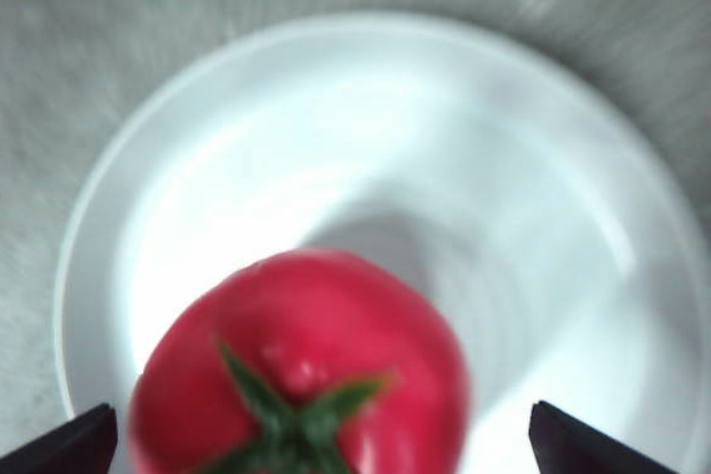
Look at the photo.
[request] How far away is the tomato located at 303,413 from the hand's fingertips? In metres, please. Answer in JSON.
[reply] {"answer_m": 0.013}
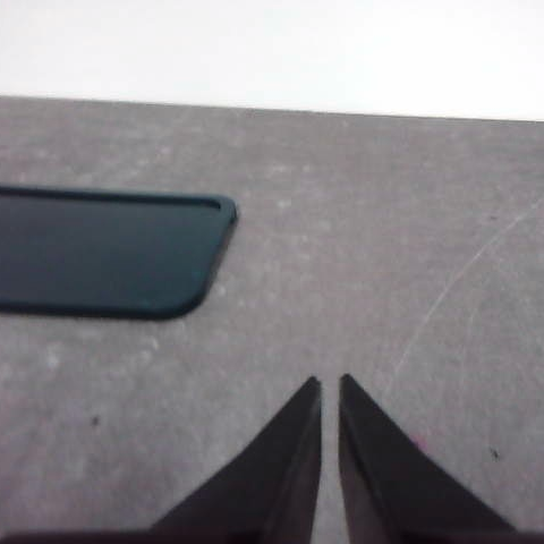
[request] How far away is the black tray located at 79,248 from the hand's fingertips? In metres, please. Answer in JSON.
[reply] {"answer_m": 0.316}
